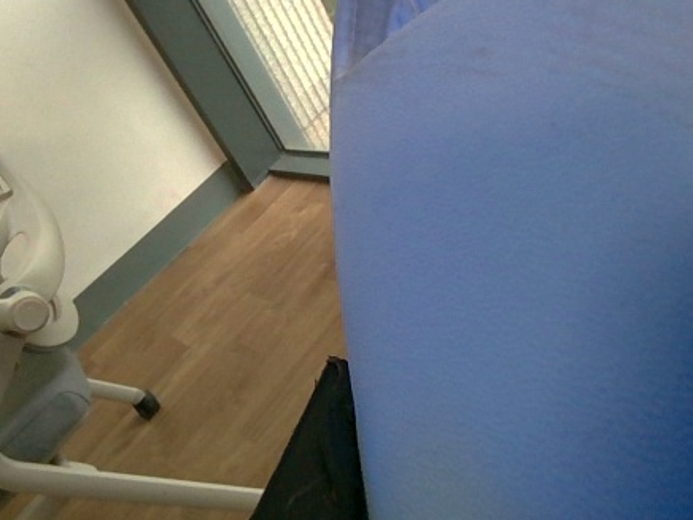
Q1. Which is the far one, the surface at [272, 363] or the surface at [348, 376]? Answer in a sentence.
A1. The more distant is the surface at [272, 363].

Q2. From the camera, how far is the surface at [669, 64]? Measure in millimeters. A rough figure will do. Answer in a sentence.
A2. It's roughly 79 millimetres from the lens.

Q3. camera to the surface at [361, 506] longer than camera to the surface at [26, 282]?
A3. Nope

